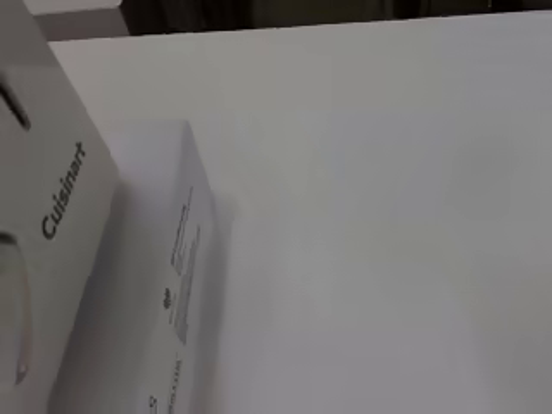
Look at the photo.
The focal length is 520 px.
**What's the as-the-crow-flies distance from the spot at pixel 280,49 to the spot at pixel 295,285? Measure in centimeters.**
about 21.3 cm

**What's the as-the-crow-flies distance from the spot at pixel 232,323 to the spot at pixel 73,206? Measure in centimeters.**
about 9.8 cm

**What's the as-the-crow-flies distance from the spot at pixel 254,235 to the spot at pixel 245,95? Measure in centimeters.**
about 12.6 cm

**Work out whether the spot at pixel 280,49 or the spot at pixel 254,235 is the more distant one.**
the spot at pixel 280,49

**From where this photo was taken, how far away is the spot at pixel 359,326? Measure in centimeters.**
about 24.2 cm

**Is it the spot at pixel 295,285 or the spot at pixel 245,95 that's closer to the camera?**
the spot at pixel 295,285

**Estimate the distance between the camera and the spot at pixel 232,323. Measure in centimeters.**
about 25.1 cm

